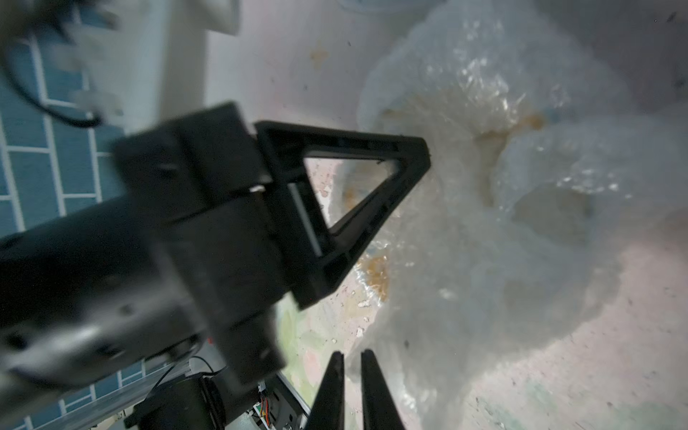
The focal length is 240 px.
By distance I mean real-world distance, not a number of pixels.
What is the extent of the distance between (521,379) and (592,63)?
17.5cm

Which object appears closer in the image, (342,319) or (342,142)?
(342,142)

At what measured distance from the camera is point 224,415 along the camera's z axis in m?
0.32

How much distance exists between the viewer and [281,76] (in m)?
0.28

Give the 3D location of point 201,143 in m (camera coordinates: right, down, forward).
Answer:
(-0.037, -0.019, 0.063)

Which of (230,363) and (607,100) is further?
(607,100)

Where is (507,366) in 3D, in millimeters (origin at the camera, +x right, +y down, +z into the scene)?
(110, 92, 162)

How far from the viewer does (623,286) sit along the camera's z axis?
0.407 ft

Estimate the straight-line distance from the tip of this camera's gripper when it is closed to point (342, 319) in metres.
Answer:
0.17

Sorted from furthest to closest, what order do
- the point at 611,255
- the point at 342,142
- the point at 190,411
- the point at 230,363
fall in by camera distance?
the point at 190,411
the point at 611,255
the point at 342,142
the point at 230,363

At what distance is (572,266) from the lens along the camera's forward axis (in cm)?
13.5

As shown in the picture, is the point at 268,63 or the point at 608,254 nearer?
the point at 608,254

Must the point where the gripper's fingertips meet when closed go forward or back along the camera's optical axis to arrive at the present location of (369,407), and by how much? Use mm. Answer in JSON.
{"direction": "back", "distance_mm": 29}

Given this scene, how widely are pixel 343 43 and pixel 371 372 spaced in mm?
239

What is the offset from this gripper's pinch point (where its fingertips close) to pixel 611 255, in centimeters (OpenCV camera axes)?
(13.9, -3.3, 3.0)

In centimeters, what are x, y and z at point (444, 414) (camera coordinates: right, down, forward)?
(7.9, 14.4, 19.1)

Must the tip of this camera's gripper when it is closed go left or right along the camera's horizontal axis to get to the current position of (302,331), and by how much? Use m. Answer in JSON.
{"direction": "left", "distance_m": 0.052}

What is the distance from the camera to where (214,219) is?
2.49 inches

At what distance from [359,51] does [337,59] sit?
0.086 feet

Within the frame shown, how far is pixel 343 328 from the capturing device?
256 mm

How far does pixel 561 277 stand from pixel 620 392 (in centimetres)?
6.2

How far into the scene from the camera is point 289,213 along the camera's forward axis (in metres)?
0.09

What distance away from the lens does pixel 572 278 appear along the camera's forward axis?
0.14m

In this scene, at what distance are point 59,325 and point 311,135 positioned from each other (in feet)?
0.30

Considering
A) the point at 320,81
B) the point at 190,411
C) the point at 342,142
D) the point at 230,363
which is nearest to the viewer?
the point at 230,363

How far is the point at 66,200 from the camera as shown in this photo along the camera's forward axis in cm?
38.4

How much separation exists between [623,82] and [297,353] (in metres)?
0.35
